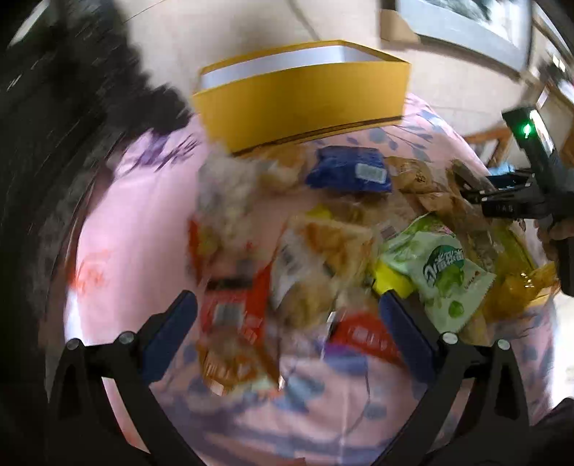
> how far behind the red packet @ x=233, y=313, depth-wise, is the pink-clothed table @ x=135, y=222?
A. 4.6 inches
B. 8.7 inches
A
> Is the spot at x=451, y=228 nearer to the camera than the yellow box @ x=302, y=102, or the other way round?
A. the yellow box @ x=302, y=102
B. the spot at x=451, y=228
B
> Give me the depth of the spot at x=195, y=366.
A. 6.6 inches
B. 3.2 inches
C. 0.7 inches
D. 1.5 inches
A
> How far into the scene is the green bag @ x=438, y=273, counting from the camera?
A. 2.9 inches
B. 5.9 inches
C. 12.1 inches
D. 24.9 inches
B
